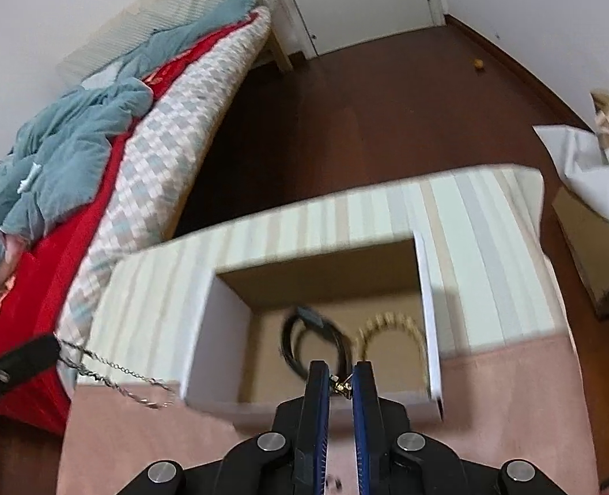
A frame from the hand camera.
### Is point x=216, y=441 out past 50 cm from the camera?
no

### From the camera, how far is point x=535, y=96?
109.0 cm

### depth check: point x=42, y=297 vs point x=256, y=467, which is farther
point x=42, y=297

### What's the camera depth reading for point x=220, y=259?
42.2 cm

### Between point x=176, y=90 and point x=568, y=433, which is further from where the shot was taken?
point x=176, y=90

